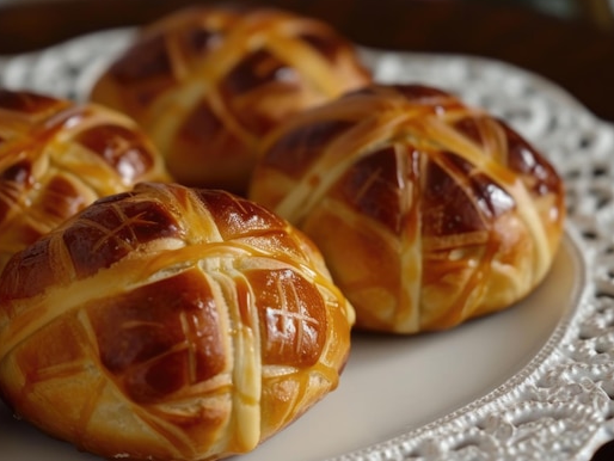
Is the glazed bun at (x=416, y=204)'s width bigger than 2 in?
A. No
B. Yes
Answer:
B.
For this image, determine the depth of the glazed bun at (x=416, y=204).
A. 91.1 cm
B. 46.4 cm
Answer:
B.
